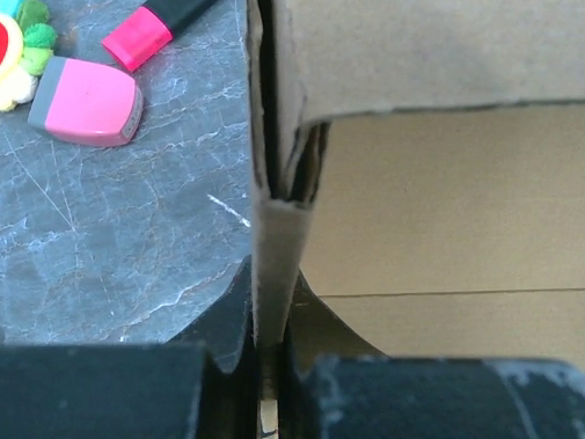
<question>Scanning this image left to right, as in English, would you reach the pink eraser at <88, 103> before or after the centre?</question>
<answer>before</answer>
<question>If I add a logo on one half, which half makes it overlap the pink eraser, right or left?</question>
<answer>left</answer>
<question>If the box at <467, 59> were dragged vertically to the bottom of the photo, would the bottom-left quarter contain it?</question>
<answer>no</answer>
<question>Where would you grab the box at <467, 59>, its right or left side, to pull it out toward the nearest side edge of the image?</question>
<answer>right</answer>
